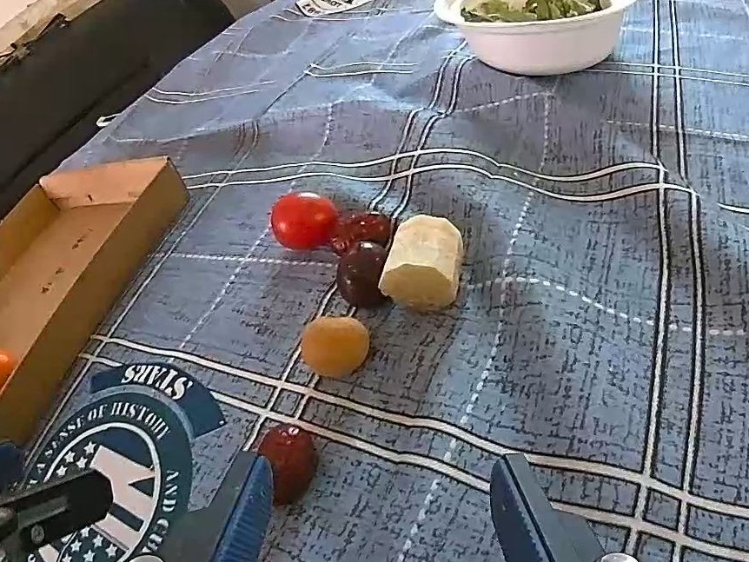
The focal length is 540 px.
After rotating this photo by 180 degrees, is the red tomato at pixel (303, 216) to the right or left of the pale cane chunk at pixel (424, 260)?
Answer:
right
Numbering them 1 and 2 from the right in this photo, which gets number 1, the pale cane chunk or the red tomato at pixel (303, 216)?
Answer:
the pale cane chunk
